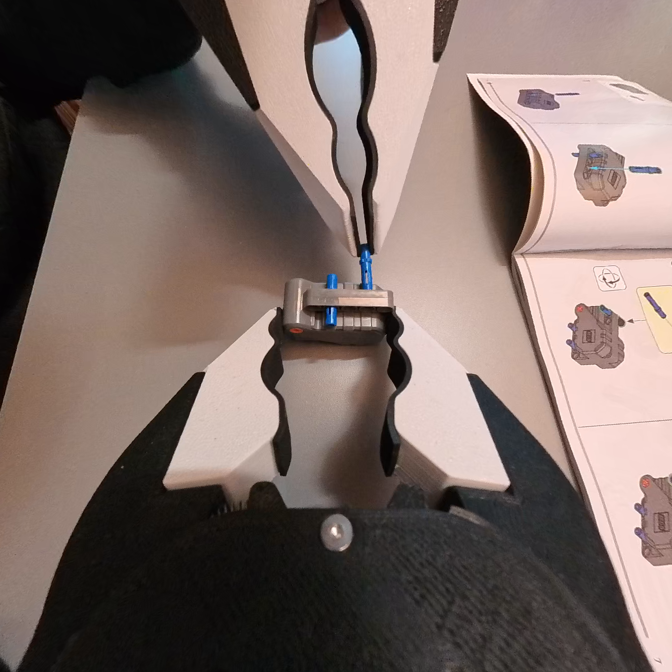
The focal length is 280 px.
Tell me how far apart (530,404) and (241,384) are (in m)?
0.147

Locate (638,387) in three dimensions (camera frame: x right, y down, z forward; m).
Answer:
(0.161, 0.028, 0.150)

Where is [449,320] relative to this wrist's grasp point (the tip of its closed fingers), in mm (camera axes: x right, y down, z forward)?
(66, 6, 10)

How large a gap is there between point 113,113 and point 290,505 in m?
0.297

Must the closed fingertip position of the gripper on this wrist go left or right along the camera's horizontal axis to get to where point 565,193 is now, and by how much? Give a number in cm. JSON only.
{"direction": "right", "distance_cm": 12.0}

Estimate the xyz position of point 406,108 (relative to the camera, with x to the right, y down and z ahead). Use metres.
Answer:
(0.024, -0.077, 0.096)

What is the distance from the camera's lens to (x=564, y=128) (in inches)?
6.60

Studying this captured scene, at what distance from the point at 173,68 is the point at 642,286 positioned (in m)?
0.366

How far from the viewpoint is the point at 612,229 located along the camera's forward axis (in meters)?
0.154

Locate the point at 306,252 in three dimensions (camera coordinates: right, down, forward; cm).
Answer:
(-1.8, -5.2, 17.6)

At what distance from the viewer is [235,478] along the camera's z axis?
6.3 centimetres

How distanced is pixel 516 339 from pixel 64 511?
0.795 ft

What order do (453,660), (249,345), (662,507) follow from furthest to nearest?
(662,507) → (249,345) → (453,660)

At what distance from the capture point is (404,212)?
0.187m

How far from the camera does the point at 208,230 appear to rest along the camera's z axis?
0.591 ft

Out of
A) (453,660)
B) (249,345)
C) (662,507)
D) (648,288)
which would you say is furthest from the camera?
(648,288)

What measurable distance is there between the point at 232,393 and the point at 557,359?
16.7 cm

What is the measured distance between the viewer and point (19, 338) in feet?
0.533

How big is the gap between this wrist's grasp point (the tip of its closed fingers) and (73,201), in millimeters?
191

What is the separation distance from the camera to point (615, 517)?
0.428 ft

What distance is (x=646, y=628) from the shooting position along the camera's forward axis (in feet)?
0.385

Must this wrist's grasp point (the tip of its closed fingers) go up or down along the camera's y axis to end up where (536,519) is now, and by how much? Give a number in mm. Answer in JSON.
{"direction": "down", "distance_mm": 50}

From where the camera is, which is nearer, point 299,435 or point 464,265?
point 299,435

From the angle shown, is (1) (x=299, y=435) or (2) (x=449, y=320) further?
(2) (x=449, y=320)

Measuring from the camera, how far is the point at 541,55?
24.1 cm

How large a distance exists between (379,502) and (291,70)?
172mm
